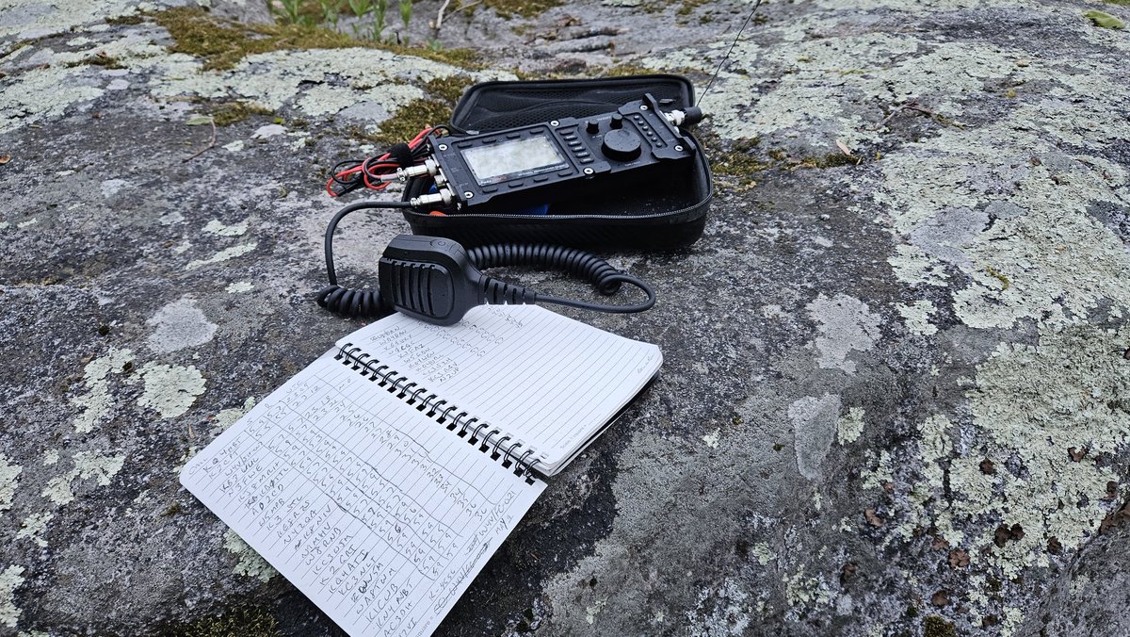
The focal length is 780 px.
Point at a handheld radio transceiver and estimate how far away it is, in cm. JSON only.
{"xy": [559, 157], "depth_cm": 59.5}
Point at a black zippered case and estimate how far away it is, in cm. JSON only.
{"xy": [587, 215], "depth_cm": 57.0}
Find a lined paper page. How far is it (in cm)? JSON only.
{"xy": [519, 371], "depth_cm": 46.8}
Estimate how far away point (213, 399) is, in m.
0.471
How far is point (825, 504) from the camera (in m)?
0.434
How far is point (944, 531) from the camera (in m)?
0.432
